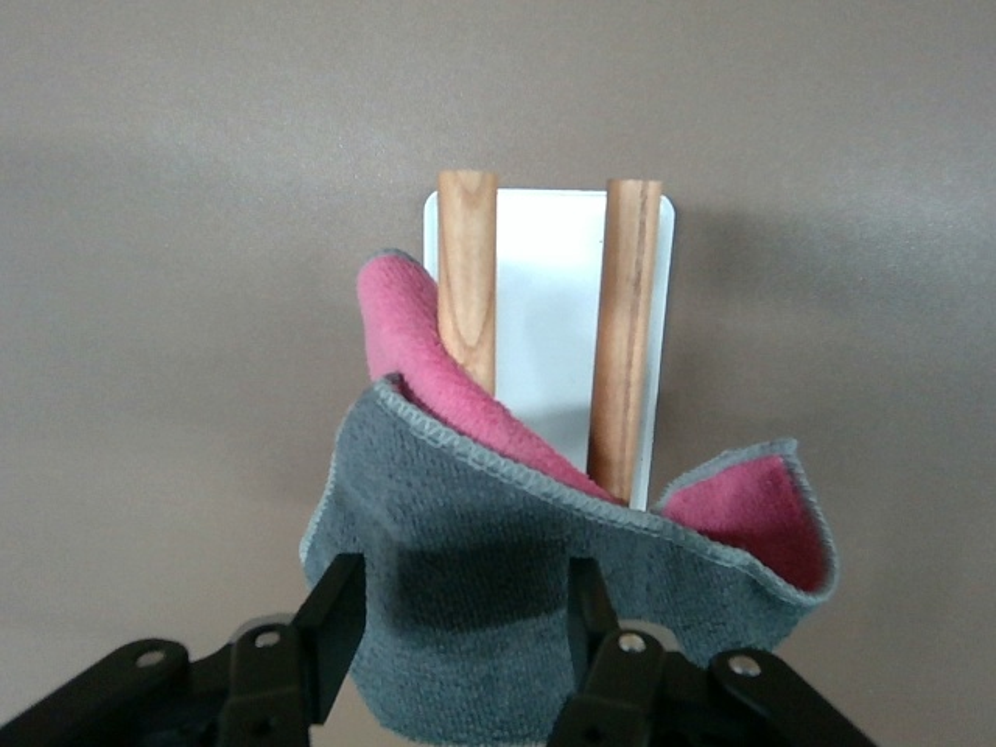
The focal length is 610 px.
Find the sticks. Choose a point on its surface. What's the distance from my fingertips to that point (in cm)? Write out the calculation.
Where the fingertips would meet: pixel (465, 608), depth ≈ 16.4 cm
Sticks: pixel (467, 280), depth ≈ 14.4 cm
Forward = object depth - fingertip depth = 14.4 - 16.4 = -2.0 cm
Right of the fingertips ≈ 0.2 cm
Down from the fingertips ≈ -8.6 cm
Distance = sqrt(forward^2 + right^2 + down^2) = sqrt((-2.0)^2 + 0.2^2 + (-8.6)^2) = 8.8 cm
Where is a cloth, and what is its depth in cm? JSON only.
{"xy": [529, 613], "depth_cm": 15.7}
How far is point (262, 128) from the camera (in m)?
0.263
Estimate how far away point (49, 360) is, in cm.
30.2
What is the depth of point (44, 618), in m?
0.346
